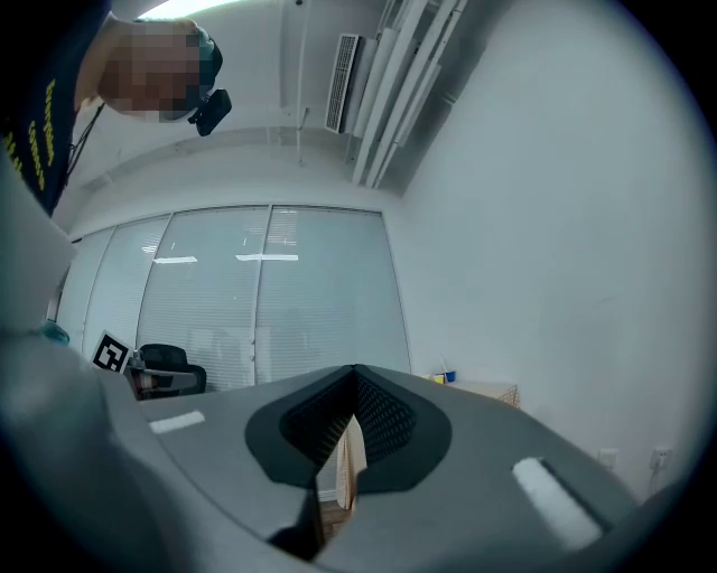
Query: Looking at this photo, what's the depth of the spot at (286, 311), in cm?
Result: The camera is 108.8 centimeters from the spot at (286, 311).
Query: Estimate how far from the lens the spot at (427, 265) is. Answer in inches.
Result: Close to 54.0 inches.
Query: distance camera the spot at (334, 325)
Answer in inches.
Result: Close to 44.9 inches.
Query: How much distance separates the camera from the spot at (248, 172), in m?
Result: Somewhere near 1.399 meters.
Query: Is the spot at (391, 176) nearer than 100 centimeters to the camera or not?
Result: No.
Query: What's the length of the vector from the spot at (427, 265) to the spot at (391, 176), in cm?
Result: ~128.3 centimeters
